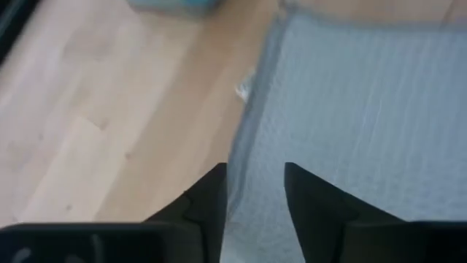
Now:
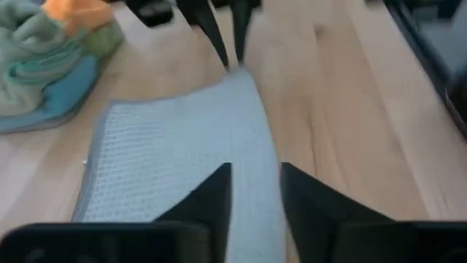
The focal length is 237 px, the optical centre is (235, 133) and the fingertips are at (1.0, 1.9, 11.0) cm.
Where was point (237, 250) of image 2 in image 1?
out of view
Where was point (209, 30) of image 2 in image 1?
out of view
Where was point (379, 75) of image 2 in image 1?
out of view
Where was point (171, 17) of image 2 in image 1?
out of view
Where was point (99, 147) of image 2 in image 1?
[267, 83]
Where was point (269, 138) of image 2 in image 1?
out of view
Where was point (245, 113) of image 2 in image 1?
out of view
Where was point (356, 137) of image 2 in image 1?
out of view
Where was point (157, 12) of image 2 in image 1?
out of view
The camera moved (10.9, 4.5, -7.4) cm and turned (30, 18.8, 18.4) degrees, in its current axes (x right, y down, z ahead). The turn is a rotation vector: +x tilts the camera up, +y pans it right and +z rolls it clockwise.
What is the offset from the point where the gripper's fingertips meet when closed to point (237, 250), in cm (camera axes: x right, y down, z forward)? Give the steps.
Match in image 1: out of view, so can't triangulate
Estimated depth: about 16.9 cm
Right of the camera = (x - centre x) * depth / focal length = (237 - 235) * 16.9 / 237 = 0.1 cm
Down from the camera = (y - centre y) * depth / focal length = (250 - 133) * 16.9 / 237 = 8.3 cm
From the fingertips = (right, down, depth) - fingertips = (0.1, 8.3, 16.9) - (1.0, 1.9, 11.0) = (-0.9, 6.4, 5.9) cm
If I closed now, would that point be between the fingertips? no
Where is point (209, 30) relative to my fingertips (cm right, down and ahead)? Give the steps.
Match in image 1: out of view, so can't triangulate
Estimated depth: about 23.1 cm
Right of the camera = (x - centre x) * depth / focal length = (209 - 235) * 23.1 / 237 = -2.5 cm
Down from the camera = (y - centre y) * depth / focal length = (30 - 133) * 23.1 / 237 = -10.0 cm
From the fingertips = (right, down, depth) - fingertips = (-2.5, -10.0, 23.1) - (1.0, 1.9, 11.0) = (-3.5, -11.9, 12.1) cm
If I closed now, would that point be between the fingertips? no
